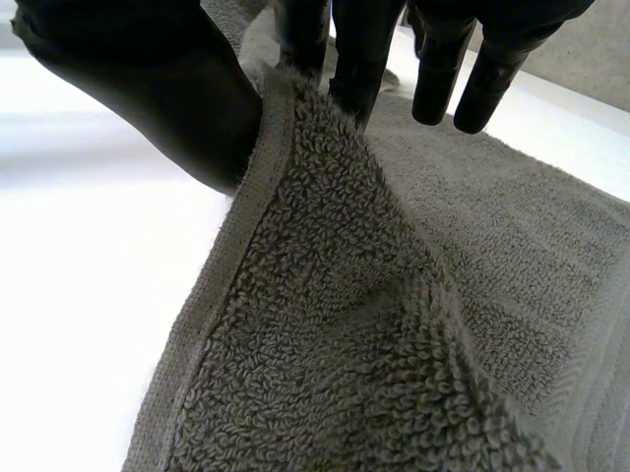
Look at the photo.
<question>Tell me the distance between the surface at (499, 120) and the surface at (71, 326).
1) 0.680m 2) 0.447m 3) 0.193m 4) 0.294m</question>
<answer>2</answer>
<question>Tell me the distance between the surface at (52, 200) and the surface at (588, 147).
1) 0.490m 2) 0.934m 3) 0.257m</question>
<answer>1</answer>
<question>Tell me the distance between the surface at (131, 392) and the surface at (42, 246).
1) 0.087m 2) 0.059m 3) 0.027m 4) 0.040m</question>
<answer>1</answer>
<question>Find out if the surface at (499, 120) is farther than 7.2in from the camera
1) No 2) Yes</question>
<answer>2</answer>
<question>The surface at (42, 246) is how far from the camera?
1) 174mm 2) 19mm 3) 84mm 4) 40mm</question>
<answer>1</answer>
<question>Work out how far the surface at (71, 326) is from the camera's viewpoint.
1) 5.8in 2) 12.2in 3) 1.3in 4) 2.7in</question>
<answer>1</answer>
